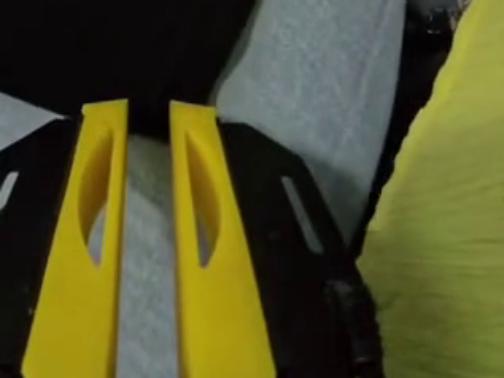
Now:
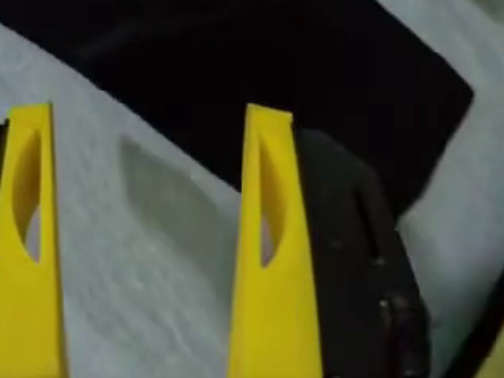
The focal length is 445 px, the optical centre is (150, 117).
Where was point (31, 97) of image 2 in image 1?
out of view
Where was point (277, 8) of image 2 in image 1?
out of view
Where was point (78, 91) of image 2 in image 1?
out of view
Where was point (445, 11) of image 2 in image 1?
out of view
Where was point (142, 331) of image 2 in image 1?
out of view
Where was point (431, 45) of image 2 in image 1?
out of view
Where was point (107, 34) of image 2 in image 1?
out of view
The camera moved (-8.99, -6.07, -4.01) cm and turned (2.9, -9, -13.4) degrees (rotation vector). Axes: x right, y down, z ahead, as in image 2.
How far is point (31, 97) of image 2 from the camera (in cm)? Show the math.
Same point in image 1: out of view, so can't triangulate
Depth ≈ 25.5 cm
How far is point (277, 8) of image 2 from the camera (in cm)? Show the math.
Same point in image 1: out of view, so can't triangulate
Depth ≈ 27.0 cm
